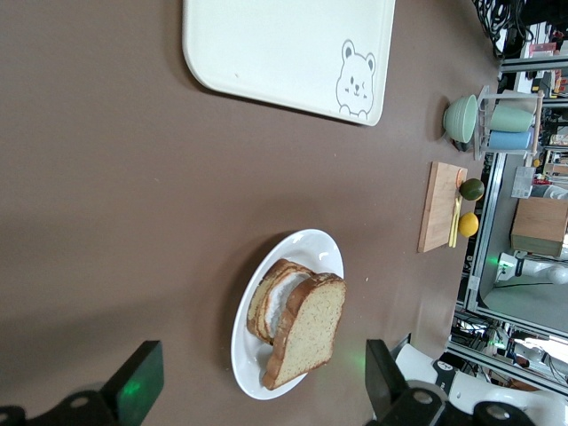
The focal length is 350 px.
(1) hmm, the plate seen at (x=308, y=248)... left of my hand or right?
Solution: right
(2) What's the forward offset of the plate seen at (x=308, y=248) from the fingertips along the tool axis, in centimeters? Number only.
Solution: 29.2
